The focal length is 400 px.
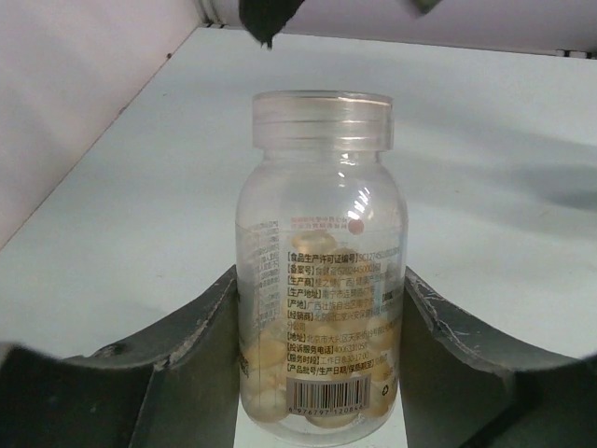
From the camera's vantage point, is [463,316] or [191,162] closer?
[463,316]

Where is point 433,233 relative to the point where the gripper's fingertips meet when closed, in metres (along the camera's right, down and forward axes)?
(0.137, -0.009, 0.279)

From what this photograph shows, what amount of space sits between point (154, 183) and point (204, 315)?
0.496 meters

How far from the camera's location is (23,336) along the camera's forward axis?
462mm

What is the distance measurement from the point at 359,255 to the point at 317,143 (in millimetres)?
29

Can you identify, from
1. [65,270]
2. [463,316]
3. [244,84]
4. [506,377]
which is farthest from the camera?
[244,84]

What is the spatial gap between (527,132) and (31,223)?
2.154 feet

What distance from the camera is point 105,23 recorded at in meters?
0.627

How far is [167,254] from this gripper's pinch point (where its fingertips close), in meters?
0.376

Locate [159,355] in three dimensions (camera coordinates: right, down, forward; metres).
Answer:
(-0.025, 0.023, 0.073)

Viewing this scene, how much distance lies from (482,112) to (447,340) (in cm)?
50.9

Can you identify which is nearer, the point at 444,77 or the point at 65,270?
the point at 65,270

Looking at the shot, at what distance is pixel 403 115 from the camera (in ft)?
1.761

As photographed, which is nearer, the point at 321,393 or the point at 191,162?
the point at 321,393

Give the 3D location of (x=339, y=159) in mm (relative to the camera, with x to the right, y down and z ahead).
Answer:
(10, -16, 98)

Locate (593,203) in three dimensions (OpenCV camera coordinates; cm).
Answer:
(32.1, -2.2, 40.9)

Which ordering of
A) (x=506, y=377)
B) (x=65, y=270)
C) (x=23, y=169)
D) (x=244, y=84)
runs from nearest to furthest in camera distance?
(x=506, y=377) < (x=65, y=270) < (x=23, y=169) < (x=244, y=84)

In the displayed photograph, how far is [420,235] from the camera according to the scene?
429 millimetres

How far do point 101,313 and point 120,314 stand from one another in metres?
0.024

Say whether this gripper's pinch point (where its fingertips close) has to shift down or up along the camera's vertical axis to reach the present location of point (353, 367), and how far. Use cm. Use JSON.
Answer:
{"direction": "down", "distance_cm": 1.8}

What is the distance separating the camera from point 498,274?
387mm

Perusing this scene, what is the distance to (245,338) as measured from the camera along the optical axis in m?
0.114

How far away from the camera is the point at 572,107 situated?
0.486 meters

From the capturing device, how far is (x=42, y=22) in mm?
546

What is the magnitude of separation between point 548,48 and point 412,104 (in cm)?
28.0

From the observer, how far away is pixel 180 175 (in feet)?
1.828

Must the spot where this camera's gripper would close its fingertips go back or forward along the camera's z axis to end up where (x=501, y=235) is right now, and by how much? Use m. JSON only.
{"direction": "forward", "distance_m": 0.262}
